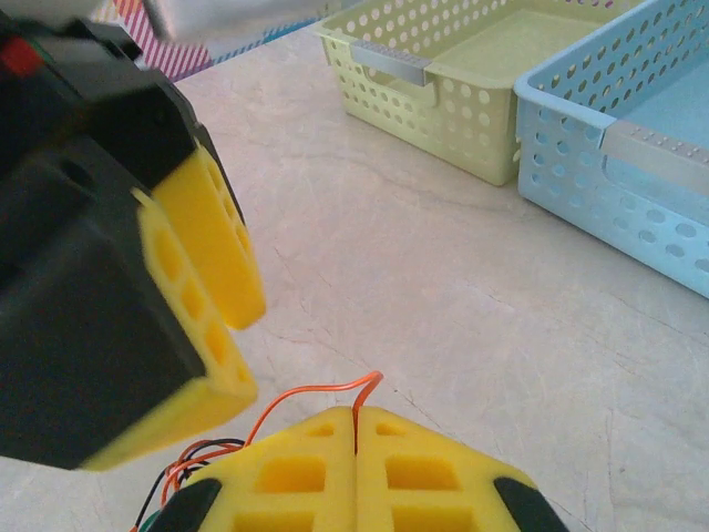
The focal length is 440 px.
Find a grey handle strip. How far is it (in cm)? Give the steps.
Position in the image: (658, 154)
Edges: (653, 173), (667, 137)
Apparent span = √((667 − 653)² + (173 − 137)²) = 39 px
True span ≈ 1.6 cm
Distance from the camera = focal length × true span ÷ apparent span = 440 × 1.6 ÷ 39 = 18.1 cm
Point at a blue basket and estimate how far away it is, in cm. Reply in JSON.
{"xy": [604, 152], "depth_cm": 21.0}
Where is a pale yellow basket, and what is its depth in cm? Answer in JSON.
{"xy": [429, 69], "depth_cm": 27.9}
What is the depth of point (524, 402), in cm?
21.0
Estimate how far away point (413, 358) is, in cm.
23.7
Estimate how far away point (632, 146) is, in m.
0.197
